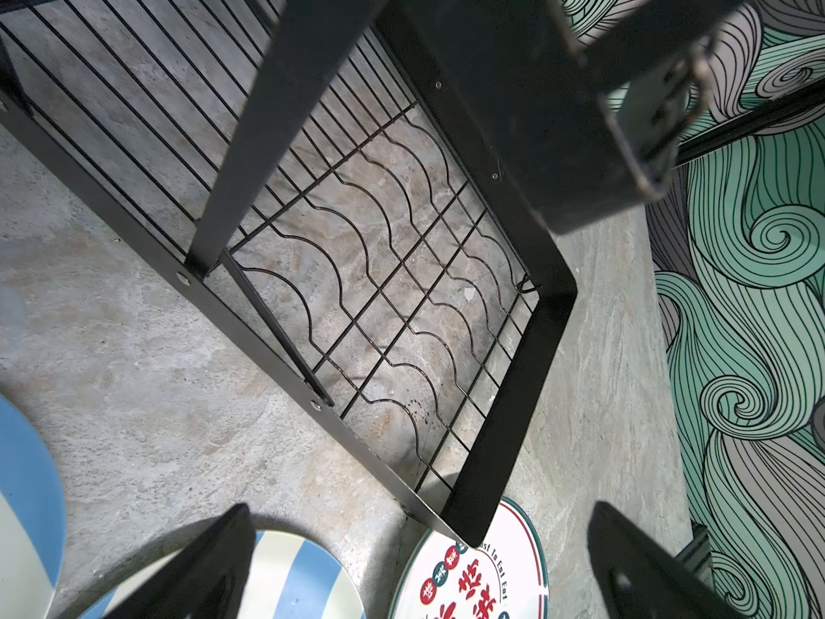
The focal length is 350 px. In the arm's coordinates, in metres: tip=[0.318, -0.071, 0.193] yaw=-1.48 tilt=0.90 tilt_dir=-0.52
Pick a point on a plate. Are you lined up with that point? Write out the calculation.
Plate: pixel (13, 482)
Going straight down, the gripper lands at: (267, 444)
Gap right in the image ≈ -0.117 m
Gap up in the image ≈ -0.007 m
Image right, in the arm's axes = (cos(yaw), sin(yaw)) = (cos(-1.48), sin(-1.48)) = (0.091, -0.996)
Image up, in the arm's axes = (-sin(yaw), cos(yaw)) = (0.996, 0.091)
Move = gap right × image right + gap up × image up = -0.117 × (0.091, -0.996) + (-0.007) × (0.996, 0.091) = (-0.018, 0.116) m
Goal = tip + move = (0.318, -0.071) + (-0.018, 0.116) = (0.300, 0.045) m
Distance to move = √((-0.018)² + 0.116²) = 0.117 m
Lined up (within 0.02 m)? 0.117 ≥ 0.02, so no
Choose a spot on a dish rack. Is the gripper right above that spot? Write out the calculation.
Dish rack: pixel (388, 284)
Going straight down, the gripper lands at: (267, 444)
Gap right in the image ≈ 0.082 m
Gap up in the image ≈ 0.118 m
Image right, in the arm's axes = (cos(yaw), sin(yaw)) = (cos(-1.48), sin(-1.48)) = (0.091, -0.996)
Image up, in the arm's axes = (-sin(yaw), cos(yaw)) = (0.996, 0.091)
Move = gap right × image right + gap up × image up = 0.082 × (0.091, -0.996) + 0.118 × (0.996, 0.091) = (0.125, -0.071) m
Goal = tip + move = (0.318, -0.071) + (0.125, -0.071) = (0.443, -0.142) m
Distance to move = √(0.125² + (-0.071)²) = 0.144 m
Lined up (within 0.02 m)? 0.144 ≥ 0.02, so no
